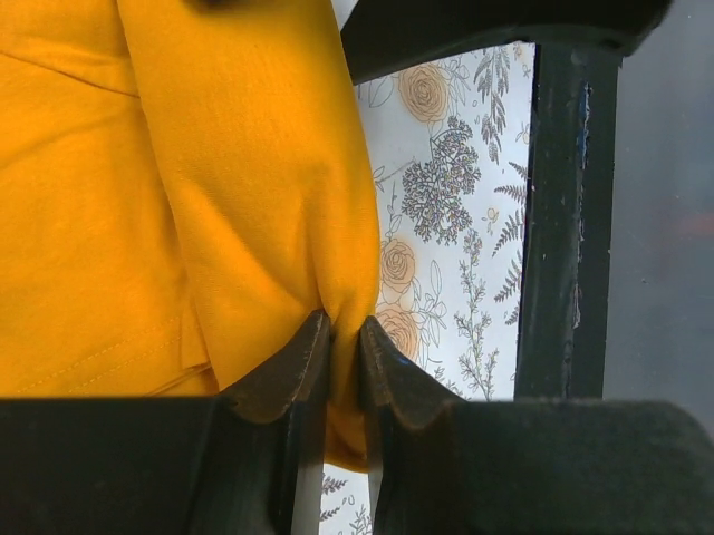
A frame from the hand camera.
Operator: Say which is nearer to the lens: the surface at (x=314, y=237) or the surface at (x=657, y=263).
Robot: the surface at (x=314, y=237)
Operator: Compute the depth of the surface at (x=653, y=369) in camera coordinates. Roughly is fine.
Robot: 431 mm
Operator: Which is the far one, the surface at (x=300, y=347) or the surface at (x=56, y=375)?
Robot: the surface at (x=56, y=375)
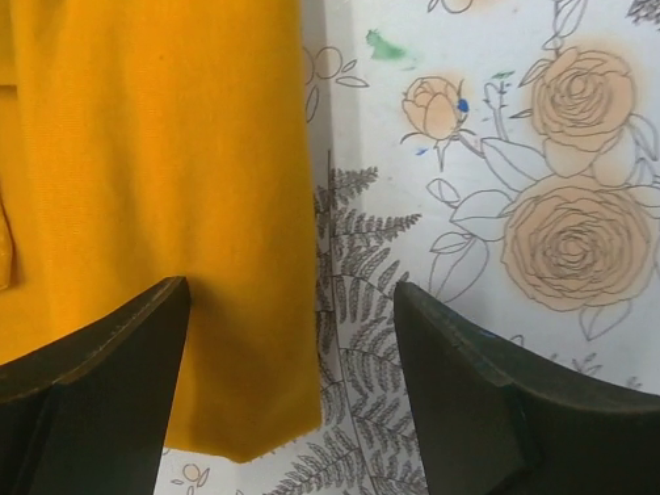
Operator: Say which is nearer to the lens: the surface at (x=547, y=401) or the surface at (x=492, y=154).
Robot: the surface at (x=547, y=401)
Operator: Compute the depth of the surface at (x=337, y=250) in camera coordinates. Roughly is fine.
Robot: 169 mm
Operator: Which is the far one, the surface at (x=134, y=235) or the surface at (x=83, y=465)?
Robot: the surface at (x=134, y=235)
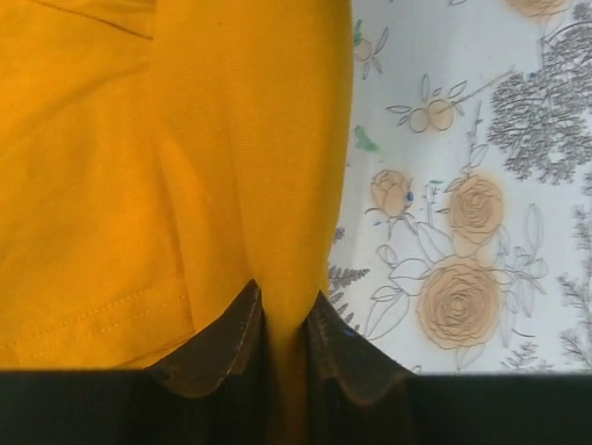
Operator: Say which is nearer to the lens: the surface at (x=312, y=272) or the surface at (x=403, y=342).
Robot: the surface at (x=312, y=272)
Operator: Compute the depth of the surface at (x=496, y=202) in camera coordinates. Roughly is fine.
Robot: 197 mm
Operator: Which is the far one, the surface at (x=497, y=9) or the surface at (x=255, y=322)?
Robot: the surface at (x=497, y=9)
